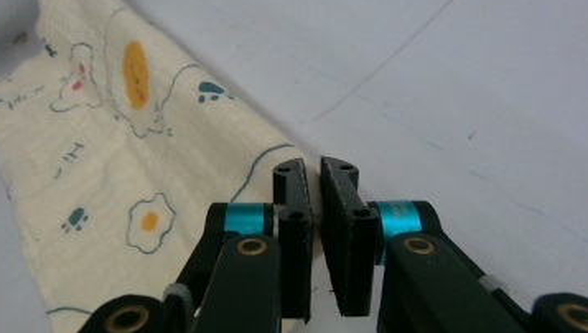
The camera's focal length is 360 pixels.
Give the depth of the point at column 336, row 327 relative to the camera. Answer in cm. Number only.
12.6
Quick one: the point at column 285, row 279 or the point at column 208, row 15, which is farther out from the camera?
point at column 208, row 15
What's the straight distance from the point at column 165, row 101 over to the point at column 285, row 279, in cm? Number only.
14.3
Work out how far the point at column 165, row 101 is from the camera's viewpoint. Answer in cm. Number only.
18.9
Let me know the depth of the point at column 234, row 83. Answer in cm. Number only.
20.0
